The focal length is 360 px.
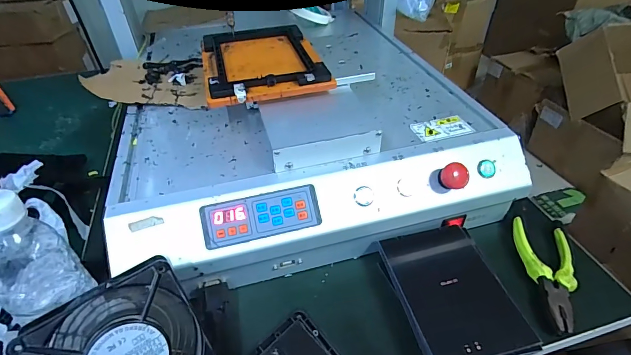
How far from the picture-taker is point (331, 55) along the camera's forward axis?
50.7 centimetres

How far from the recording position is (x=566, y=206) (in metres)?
1.601

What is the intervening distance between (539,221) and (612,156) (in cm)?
128.7

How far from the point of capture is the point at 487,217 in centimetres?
45.7

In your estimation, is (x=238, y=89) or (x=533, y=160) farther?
(x=533, y=160)

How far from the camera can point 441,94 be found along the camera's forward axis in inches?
19.64

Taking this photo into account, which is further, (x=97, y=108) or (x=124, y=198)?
(x=97, y=108)

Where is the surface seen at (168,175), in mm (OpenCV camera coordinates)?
(-157, -3, 385)

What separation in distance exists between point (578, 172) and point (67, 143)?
1802 mm

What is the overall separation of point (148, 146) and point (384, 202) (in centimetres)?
28.3

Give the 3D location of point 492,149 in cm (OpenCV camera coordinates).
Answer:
(20.5, -3.2, 41.5)

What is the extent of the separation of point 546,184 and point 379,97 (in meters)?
1.603

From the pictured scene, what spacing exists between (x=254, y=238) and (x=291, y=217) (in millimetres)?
42

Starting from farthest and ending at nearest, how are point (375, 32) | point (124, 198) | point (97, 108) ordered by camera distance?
point (97, 108) → point (375, 32) → point (124, 198)

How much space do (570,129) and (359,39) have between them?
4.314 ft

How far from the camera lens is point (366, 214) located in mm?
379

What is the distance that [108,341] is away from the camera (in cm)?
28.0

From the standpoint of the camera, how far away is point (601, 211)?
87.7 cm

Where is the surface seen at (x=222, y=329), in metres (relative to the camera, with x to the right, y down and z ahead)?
(-0.094, 0.152, 0.360)

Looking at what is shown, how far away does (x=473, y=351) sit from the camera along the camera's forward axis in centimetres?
32.3

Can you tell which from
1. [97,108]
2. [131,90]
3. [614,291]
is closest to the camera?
[614,291]

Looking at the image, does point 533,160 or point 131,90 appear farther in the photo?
point 533,160

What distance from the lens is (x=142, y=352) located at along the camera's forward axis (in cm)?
29.1
